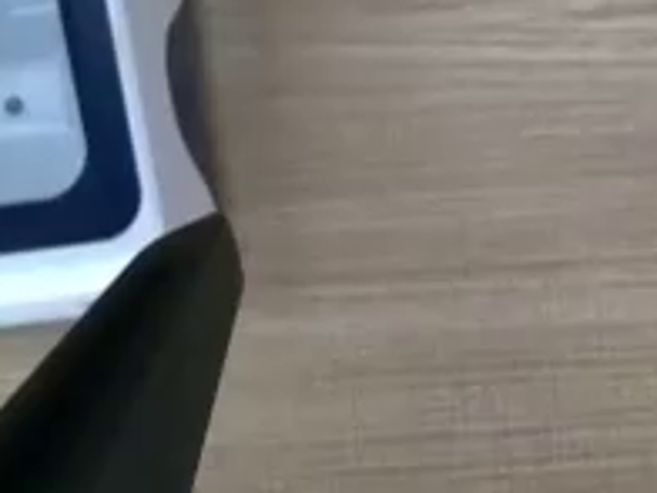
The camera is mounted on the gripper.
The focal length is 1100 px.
Seen from the camera, the spot at pixel [558, 82] lies at a depth of 0.32 m.
Between the spot at pixel [35, 189] and the spot at pixel [330, 65], the one that lies farther from the camera is the spot at pixel [330, 65].
The estimated depth of the spot at pixel [615, 5] from the camera is 0.32 m.
The 3D distance between the spot at pixel [591, 404] and the spot at pixel [615, 5] comes to 0.12 m.
Along the camera's viewing axis, the spot at pixel [591, 404] is 0.32 m out.
The depth of the spot at pixel [427, 333] is 0.33 m.
Measured in 3D, the distance from the spot at pixel [336, 434] to the spot at pixel [427, 333] is 0.04 m.
